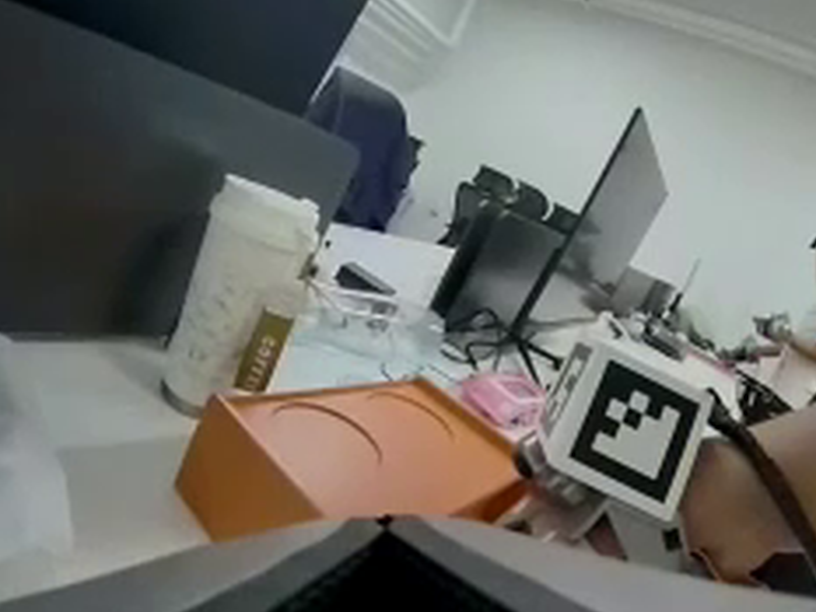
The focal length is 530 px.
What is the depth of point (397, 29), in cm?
447.3
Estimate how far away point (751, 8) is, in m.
3.321
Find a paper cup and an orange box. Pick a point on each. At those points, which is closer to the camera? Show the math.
Paper cup: pixel (239, 281), depth ~ 38.7 cm
Orange box: pixel (341, 459), depth ~ 33.5 cm
Depths: 33.5 < 38.7
Closer to the camera: orange box
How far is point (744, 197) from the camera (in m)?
3.360
